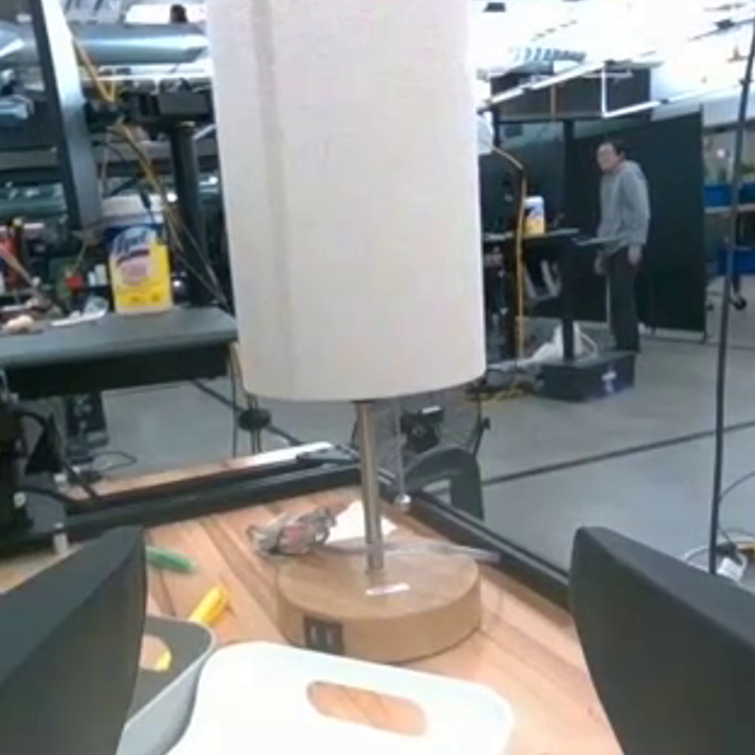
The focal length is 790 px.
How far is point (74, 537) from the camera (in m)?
0.761
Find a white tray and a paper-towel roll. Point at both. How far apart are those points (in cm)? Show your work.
White tray: at (331, 751), depth ≈ 34.1 cm
Paper-towel roll: at (343, 183), depth ≈ 40.2 cm
Offset in the image plane ≈ 26.6 cm
Depth offset = 40.2 - 34.1 = 6.1 cm
Total distance = sqrt(offset in the image plane^2 + depth offset^2) = sqrt(26.6^2 + 6.1^2) = 27.3 cm
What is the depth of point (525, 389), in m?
5.134
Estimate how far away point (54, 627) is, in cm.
7.3
